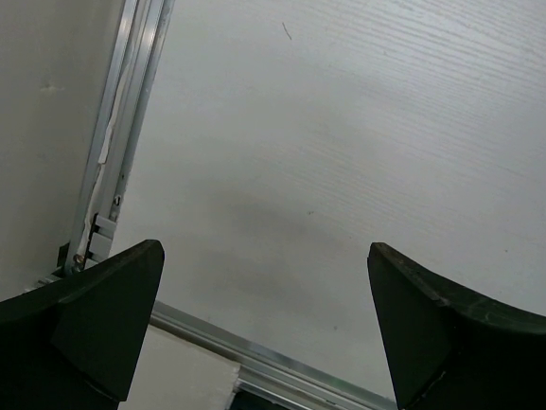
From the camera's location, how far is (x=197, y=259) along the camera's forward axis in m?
0.328

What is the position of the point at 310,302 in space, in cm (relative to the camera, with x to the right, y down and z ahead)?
(3.3, 8.4, 31.8)

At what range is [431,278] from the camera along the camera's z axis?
10.1 cm

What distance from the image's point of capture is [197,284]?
1.096ft

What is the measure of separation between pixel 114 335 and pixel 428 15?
274 millimetres

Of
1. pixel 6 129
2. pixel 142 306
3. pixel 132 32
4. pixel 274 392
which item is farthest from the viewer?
pixel 274 392

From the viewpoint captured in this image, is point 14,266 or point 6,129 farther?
point 14,266

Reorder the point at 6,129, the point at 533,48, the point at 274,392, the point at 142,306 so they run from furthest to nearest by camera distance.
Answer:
1. the point at 274,392
2. the point at 6,129
3. the point at 533,48
4. the point at 142,306

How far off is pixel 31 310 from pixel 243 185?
9.14 inches

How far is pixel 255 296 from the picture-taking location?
1.071 feet

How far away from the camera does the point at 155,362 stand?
1.146 feet

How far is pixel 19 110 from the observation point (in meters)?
0.276

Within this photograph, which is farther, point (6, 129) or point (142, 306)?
point (6, 129)

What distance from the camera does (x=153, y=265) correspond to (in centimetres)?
14.2

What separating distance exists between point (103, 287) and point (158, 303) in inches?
10.32

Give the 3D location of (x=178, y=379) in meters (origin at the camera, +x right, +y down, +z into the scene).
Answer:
(-0.090, 0.165, 0.349)

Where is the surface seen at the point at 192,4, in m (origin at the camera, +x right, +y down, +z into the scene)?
(-0.061, -0.153, 0.283)

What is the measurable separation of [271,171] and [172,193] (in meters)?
0.088

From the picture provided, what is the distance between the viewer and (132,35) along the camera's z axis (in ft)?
1.058

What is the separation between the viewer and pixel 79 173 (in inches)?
14.36

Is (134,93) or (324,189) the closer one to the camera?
(324,189)

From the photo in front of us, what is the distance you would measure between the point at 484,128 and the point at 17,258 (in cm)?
40.2

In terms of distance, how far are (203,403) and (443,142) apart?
0.314 m
